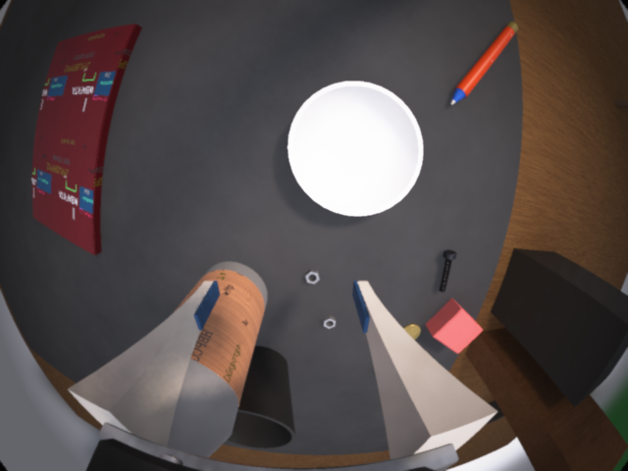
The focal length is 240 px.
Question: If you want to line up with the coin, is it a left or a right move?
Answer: right

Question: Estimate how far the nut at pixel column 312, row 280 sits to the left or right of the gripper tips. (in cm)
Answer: right: 1.5

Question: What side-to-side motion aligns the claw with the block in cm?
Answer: right: 14.2

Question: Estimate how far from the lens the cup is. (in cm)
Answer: 14.3

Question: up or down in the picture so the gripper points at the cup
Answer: down

